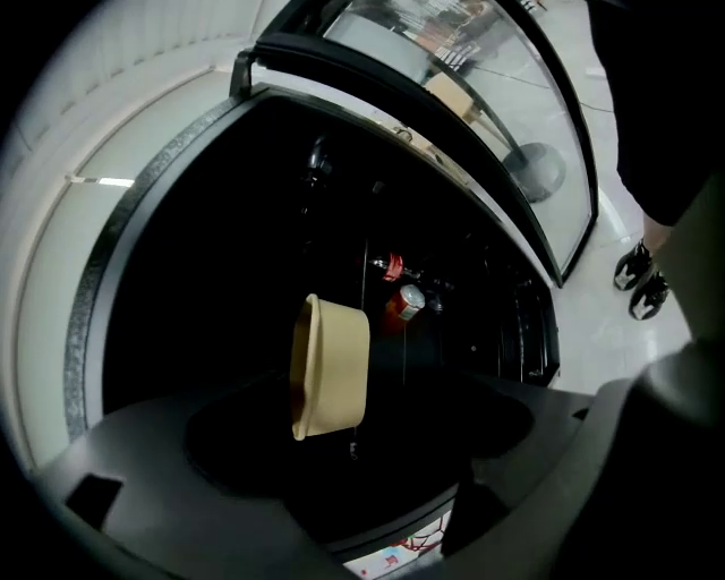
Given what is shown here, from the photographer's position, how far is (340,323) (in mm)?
127

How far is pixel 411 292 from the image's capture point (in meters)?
0.349

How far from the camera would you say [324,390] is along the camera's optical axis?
0.344 ft

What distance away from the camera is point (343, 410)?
110 mm

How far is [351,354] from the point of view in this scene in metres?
0.123

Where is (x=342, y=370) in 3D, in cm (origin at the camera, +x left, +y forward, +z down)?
(1.6, 11.5, 6.0)

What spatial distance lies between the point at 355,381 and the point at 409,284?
28.1cm

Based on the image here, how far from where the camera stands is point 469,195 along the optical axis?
21.3 cm

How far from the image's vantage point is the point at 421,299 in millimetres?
350

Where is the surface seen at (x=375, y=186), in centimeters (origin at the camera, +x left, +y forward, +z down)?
(-1.5, 20.8, -13.6)

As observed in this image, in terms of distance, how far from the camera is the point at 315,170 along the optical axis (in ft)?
0.523

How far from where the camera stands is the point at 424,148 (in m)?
0.937

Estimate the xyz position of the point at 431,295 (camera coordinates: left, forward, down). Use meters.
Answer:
(-0.155, 0.383, 0.016)
